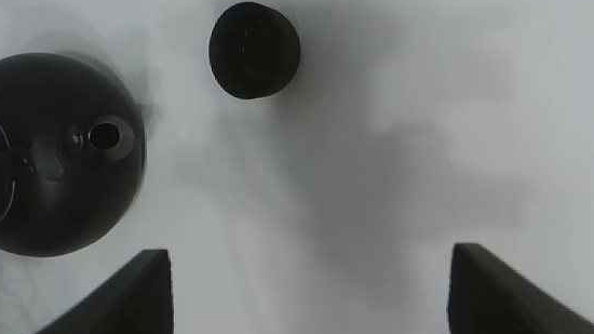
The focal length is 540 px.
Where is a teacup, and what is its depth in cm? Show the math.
Pixel: (255, 50)
Edges: (254, 2), (254, 98)
Size in the image = 98 − 2 = 96 px
Actual size ≈ 4.9 cm
Distance from the camera = focal length × actual size / size in the image = 540 × 4.9 / 96 = 27.6 cm
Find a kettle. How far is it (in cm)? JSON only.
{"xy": [50, 152], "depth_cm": 29.3}
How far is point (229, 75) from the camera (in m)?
0.288
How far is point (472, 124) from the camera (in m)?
0.260
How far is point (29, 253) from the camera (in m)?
0.325
